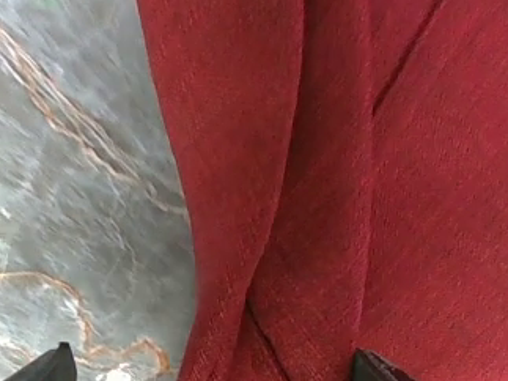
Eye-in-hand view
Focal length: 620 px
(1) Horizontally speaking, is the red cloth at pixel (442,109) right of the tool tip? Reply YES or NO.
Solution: YES
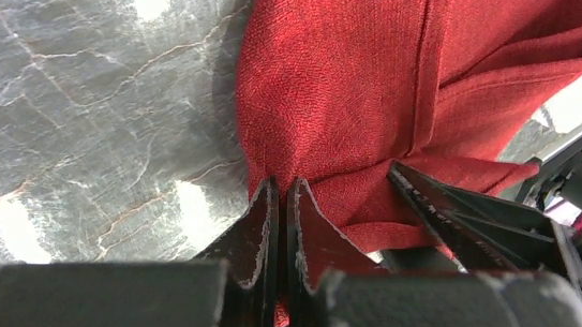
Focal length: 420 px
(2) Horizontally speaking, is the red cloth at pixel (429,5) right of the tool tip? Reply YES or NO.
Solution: YES
